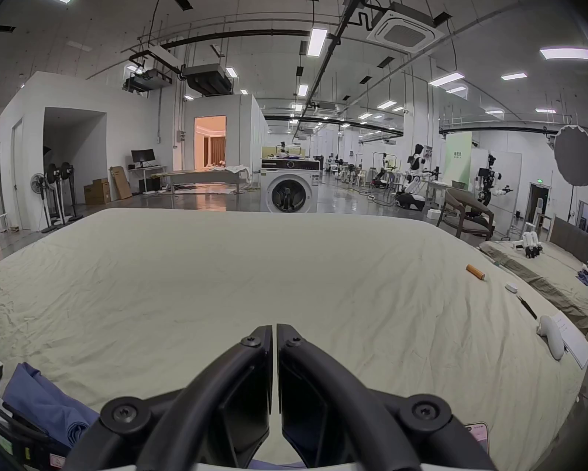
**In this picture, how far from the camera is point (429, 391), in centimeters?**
20.0 cm

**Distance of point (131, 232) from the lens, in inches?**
26.0 in

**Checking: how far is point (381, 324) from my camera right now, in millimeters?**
340 mm

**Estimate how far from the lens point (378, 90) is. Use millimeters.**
6929 mm

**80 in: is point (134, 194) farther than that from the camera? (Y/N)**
Y

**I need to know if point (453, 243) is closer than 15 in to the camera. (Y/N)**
N

